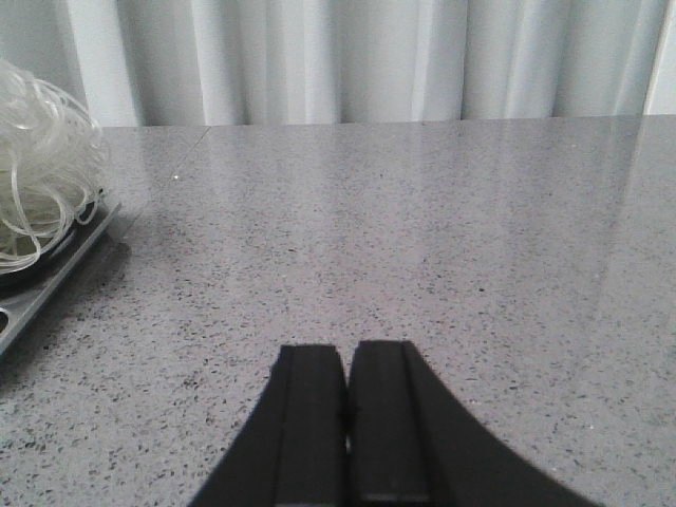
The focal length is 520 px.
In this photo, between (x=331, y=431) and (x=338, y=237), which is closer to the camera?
(x=331, y=431)

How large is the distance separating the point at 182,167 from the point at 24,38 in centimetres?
30.9

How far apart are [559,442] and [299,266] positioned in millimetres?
180

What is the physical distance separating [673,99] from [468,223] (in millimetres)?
469

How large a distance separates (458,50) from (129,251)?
0.484 metres

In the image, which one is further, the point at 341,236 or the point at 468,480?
the point at 341,236

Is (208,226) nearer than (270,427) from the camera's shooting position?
No

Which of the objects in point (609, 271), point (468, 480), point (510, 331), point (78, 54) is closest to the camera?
point (468, 480)

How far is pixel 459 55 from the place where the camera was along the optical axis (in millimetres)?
655

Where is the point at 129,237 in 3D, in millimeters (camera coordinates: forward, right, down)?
(378, -149, -3)

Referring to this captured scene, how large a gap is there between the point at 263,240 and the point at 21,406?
18.0 centimetres

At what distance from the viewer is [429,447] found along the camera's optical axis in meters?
0.075

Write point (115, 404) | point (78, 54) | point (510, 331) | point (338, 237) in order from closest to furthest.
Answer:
point (115, 404) → point (510, 331) → point (338, 237) → point (78, 54)

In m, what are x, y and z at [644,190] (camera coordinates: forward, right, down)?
(0.442, 0.261, -0.043)

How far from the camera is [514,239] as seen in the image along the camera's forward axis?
365 mm

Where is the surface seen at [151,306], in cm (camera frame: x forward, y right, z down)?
(29.6, -10.4, 3.7)

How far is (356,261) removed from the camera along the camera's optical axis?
34.0 centimetres

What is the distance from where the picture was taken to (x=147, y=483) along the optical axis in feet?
0.634

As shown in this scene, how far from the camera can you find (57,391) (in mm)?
237

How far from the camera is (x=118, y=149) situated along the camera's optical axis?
57.9cm

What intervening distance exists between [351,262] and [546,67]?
0.472 m

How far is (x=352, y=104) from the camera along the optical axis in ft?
2.278

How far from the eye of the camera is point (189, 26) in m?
0.639
